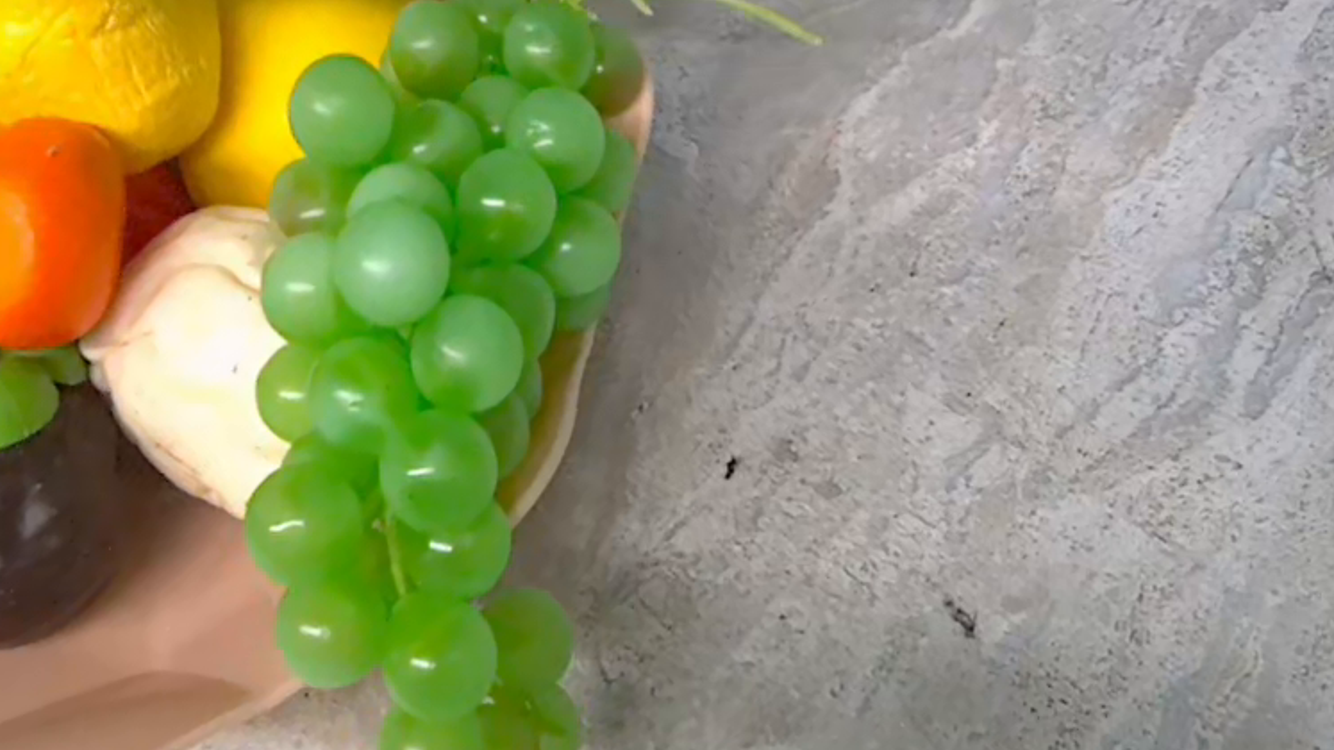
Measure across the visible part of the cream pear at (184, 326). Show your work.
Real size ≈ 5.3 cm
Endpoints: (182, 222), (188, 492)
Apparent size = √((188 − 182)² + (492 − 222)²) = 270 px
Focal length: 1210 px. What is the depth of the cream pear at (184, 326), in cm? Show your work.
Depth = focal length × real size / apparent size = 1210 × 5.3 / 270 = 23.8 cm
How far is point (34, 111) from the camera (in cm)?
24.8
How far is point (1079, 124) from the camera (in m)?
0.321
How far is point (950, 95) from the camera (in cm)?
33.3
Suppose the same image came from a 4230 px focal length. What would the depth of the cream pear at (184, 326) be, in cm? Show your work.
Depth = focal length × real size / apparent size = 4230 × 5.3 / 270 = 83.0 cm
